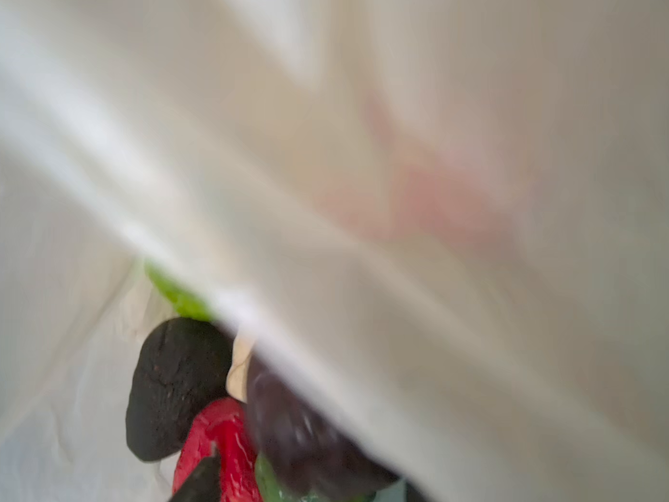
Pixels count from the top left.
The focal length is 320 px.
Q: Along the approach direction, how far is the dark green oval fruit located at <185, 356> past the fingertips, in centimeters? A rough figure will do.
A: Roughly 9 cm.
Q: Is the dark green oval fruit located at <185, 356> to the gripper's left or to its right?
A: Left.
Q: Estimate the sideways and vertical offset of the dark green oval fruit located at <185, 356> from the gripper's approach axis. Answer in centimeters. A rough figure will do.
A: 8 cm to the left and 4 cm down.
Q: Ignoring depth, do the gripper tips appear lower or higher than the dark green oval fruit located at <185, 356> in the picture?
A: Lower.
